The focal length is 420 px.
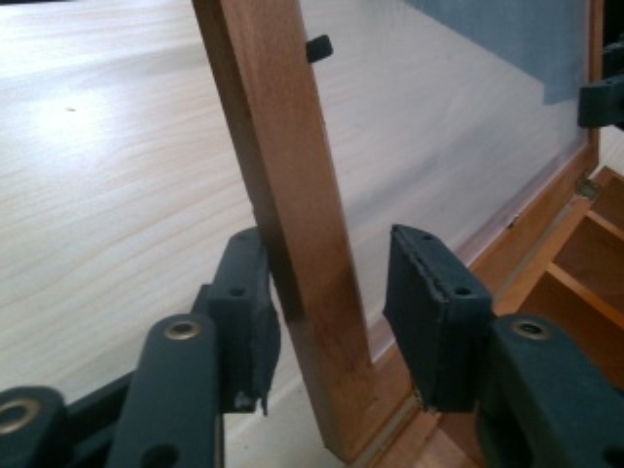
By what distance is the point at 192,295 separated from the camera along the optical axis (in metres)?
0.19

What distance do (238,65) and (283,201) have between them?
0.03 m

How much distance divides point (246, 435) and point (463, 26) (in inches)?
6.47

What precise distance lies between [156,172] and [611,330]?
22.7 centimetres

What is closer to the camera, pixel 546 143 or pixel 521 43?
pixel 521 43

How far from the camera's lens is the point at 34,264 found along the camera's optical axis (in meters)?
0.17

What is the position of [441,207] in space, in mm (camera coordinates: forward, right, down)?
(148, 44, -9)

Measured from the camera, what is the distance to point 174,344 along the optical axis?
6.3 centimetres

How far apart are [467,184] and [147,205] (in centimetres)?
15.1

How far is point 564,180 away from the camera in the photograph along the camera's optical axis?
23.5 centimetres

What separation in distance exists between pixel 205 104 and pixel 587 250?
245mm

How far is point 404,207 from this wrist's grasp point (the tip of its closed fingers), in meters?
0.03

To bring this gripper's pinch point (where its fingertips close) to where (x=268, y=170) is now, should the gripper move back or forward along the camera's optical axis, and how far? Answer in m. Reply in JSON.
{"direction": "back", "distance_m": 0.037}

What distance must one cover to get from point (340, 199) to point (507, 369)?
4.5 cm

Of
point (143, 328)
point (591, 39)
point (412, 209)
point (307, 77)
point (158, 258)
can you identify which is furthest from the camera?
point (591, 39)

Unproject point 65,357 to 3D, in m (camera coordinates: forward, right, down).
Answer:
(0.153, -0.093, 0.047)

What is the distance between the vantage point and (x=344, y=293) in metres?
0.09

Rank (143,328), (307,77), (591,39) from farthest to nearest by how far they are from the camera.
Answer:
(591,39) > (143,328) > (307,77)

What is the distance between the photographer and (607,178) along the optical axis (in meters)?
0.27

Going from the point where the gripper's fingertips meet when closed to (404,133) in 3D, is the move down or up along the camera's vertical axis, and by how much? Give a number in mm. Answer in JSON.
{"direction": "up", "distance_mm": 36}

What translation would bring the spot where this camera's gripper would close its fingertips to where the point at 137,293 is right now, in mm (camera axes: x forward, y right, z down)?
(65, -79, 18)

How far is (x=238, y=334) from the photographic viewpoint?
7.2cm

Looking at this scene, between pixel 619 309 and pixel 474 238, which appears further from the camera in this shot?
pixel 619 309

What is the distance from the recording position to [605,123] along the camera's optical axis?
0.23 meters

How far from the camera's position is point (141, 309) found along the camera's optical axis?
0.573 feet

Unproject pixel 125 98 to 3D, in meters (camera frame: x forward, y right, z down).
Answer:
(0.264, -0.119, -0.087)

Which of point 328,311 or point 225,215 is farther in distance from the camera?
point 225,215
